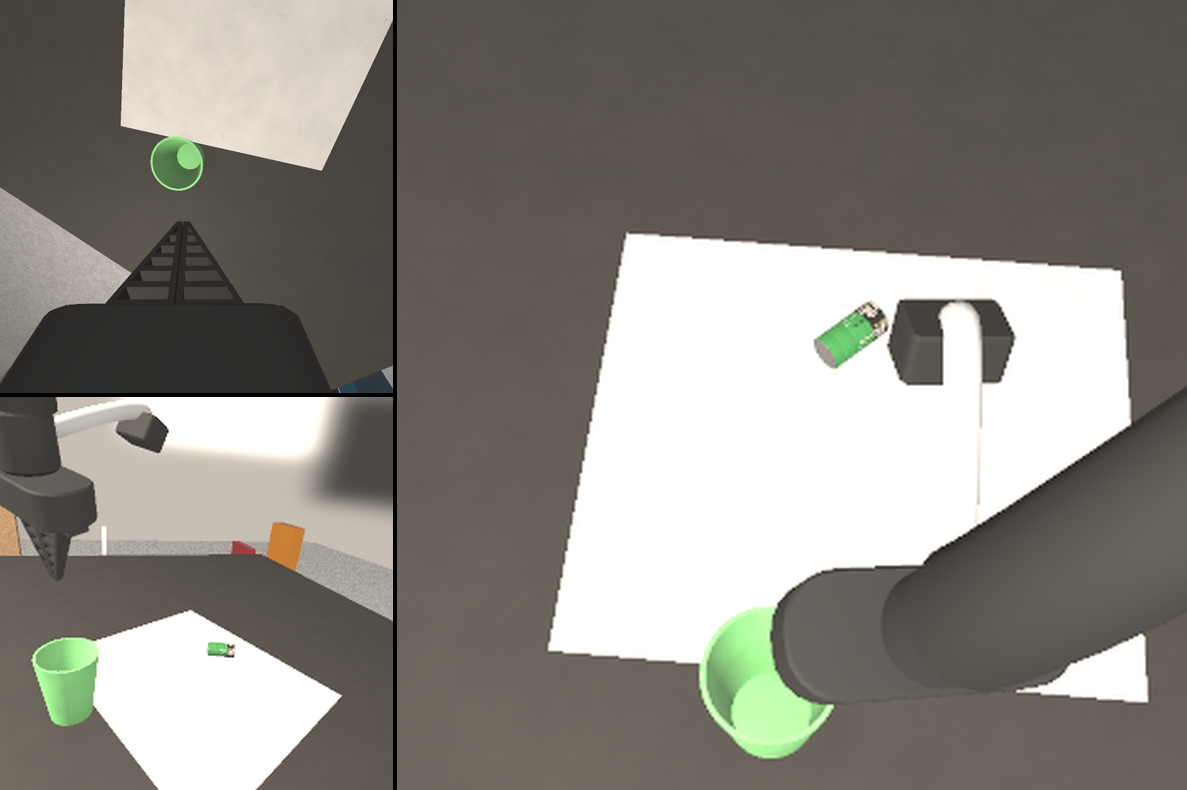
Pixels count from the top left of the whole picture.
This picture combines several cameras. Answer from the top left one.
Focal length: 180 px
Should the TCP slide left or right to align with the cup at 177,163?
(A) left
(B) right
A
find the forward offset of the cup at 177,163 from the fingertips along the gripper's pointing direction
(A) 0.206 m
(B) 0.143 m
A
